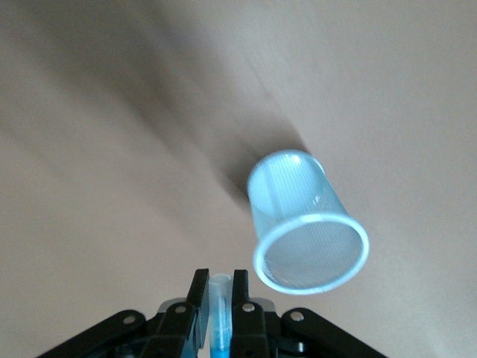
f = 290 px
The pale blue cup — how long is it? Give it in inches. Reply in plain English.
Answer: 5.0 inches.
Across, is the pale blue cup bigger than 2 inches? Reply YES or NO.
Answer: YES.
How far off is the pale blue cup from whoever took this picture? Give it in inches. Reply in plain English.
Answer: The depth is 10.3 inches.
